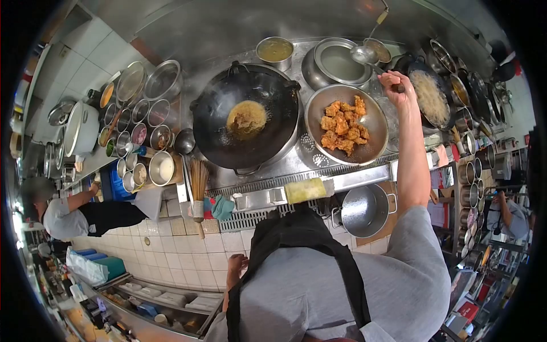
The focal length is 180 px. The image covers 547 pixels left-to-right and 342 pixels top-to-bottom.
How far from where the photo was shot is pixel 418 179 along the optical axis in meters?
0.309

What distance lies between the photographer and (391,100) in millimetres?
366

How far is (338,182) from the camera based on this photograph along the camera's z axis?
73.8 centimetres

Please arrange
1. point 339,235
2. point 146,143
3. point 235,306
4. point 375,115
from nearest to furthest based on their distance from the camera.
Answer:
1. point 235,306
2. point 375,115
3. point 146,143
4. point 339,235

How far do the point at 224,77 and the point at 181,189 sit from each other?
0.580 metres

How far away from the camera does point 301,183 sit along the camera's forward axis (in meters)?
0.718

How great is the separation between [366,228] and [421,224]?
728 mm

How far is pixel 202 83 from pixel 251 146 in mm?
541

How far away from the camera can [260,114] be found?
2.532 feet

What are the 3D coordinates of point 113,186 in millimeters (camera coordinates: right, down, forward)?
(-1400, 137, 1056)

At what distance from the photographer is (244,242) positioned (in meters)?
1.492

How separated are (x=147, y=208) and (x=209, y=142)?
1.030 meters

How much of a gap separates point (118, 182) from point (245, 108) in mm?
1300

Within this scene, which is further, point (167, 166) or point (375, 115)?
point (167, 166)

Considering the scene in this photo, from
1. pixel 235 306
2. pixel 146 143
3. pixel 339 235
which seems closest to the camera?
pixel 235 306

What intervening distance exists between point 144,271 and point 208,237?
116.8 centimetres

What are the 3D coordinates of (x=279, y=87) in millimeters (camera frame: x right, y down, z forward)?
(25, -367, 707)

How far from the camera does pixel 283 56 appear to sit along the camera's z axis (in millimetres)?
750

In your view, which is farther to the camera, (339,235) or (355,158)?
(339,235)

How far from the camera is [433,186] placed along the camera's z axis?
3.155ft

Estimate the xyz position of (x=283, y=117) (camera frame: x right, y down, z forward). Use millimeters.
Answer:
(42, -218, 688)

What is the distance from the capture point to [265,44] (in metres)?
0.775
